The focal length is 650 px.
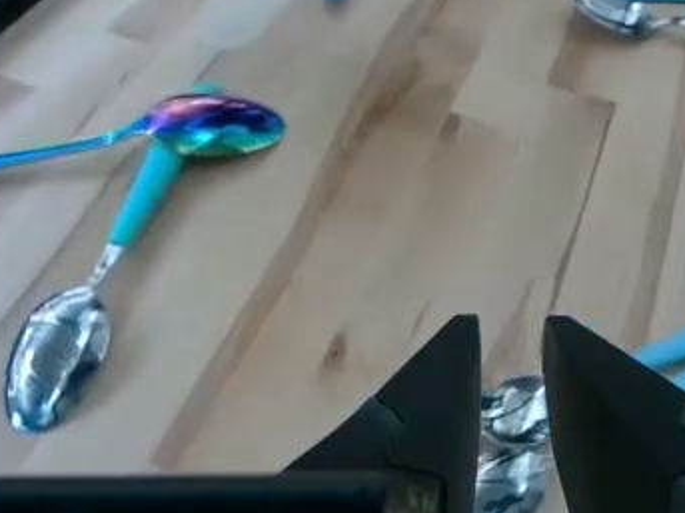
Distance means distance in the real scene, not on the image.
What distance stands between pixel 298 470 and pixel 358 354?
0.22 metres

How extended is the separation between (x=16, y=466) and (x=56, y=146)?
161 millimetres

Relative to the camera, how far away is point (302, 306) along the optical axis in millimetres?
302

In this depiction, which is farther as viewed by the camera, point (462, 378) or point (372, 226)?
point (372, 226)

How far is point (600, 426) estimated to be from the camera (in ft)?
0.24

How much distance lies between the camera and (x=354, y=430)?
68 millimetres

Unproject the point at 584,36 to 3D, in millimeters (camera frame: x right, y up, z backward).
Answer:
(151, 138, -381)

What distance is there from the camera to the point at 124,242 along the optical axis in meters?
0.33

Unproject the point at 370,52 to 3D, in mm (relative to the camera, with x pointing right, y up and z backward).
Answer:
(18, 123, -388)

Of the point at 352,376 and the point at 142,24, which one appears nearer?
the point at 352,376

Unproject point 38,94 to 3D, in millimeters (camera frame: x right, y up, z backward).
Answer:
(-166, 91, -389)

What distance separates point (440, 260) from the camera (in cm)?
30.6

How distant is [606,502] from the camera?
2.85 inches

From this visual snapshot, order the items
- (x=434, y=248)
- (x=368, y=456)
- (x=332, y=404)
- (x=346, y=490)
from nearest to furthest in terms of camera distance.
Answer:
1. (x=346, y=490)
2. (x=368, y=456)
3. (x=332, y=404)
4. (x=434, y=248)

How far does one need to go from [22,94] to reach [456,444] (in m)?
0.39

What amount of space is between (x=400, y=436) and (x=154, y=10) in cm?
41.4

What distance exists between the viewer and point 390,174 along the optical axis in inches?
13.25

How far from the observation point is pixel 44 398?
286 millimetres

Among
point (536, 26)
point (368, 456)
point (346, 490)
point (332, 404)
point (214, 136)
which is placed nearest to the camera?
point (346, 490)

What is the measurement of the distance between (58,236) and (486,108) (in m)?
0.23

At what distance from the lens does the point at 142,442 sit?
0.28 metres

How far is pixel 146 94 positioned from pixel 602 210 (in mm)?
259

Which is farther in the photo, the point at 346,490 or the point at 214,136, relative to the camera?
the point at 214,136
